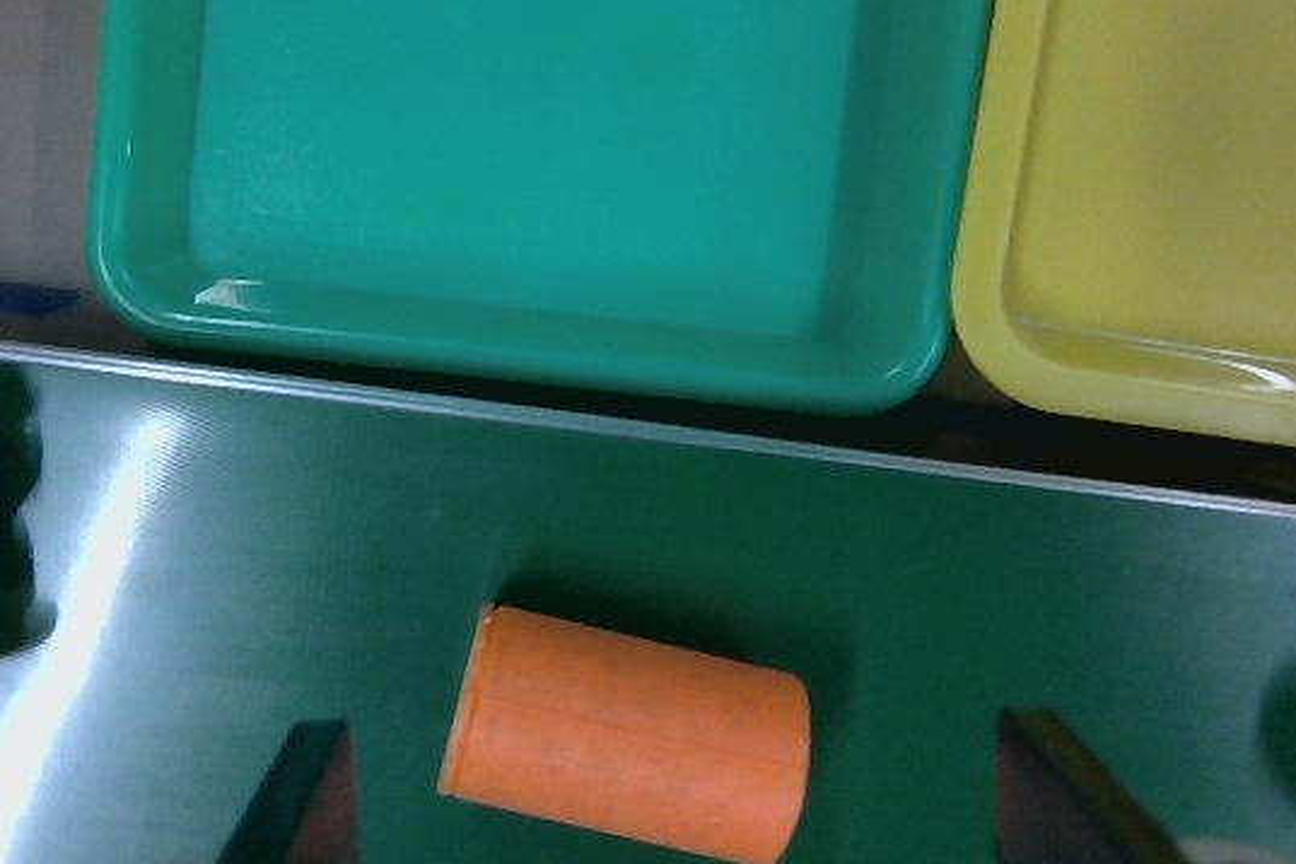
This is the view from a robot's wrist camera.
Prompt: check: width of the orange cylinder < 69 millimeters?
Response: Yes.

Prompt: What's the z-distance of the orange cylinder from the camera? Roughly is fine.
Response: Approx. 262 millimeters.

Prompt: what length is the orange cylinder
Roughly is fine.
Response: Approx. 82 millimeters.

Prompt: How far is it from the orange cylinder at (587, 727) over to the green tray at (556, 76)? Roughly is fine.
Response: Approx. 190 millimeters.

